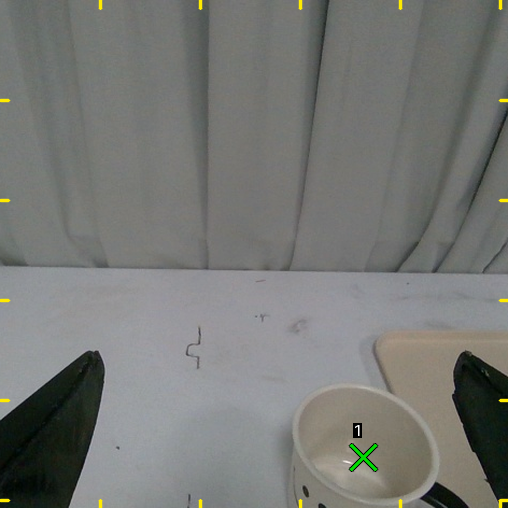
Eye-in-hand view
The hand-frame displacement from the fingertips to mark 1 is 10.5 centimetres right, 25.7 centimetres down and 15.7 centimetres forward.
